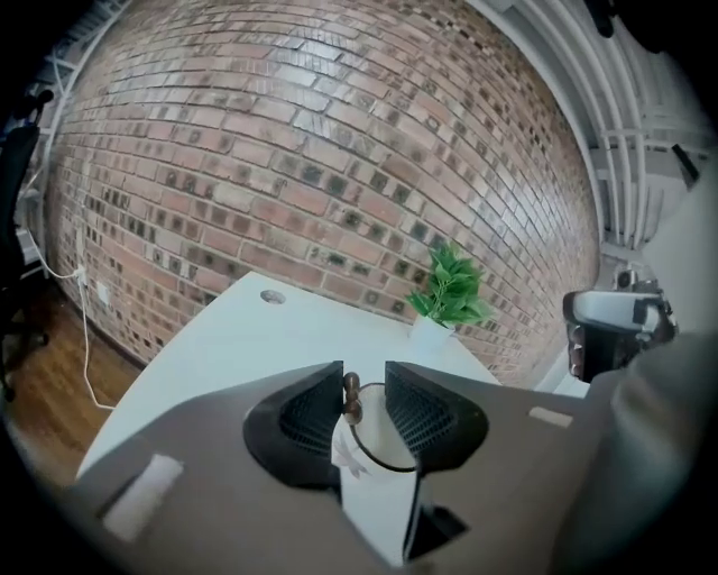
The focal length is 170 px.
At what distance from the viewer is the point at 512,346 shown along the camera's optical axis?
2.850 ft

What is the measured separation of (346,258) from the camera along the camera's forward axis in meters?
0.46

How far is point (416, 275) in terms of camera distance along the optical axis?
0.52 m

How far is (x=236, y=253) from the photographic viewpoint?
38.8 cm

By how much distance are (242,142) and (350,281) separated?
0.47m

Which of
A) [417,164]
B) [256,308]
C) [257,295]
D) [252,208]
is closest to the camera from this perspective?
[256,308]

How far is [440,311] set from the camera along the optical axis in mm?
414

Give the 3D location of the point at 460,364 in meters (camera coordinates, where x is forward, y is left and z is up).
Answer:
(0.452, -0.305, -0.253)

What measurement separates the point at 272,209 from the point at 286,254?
120mm

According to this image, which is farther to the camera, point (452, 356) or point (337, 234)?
point (452, 356)

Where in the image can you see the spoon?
[351,393]

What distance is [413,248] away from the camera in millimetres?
485

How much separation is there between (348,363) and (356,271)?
0.850 feet

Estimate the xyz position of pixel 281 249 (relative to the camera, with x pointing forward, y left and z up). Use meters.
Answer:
(0.412, 0.209, 0.085)

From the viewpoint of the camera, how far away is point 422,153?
1.276 ft

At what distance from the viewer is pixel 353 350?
326 millimetres

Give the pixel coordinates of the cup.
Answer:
(357, 458)

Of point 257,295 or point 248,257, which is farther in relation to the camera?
point 248,257

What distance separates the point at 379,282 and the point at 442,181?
35.6 centimetres
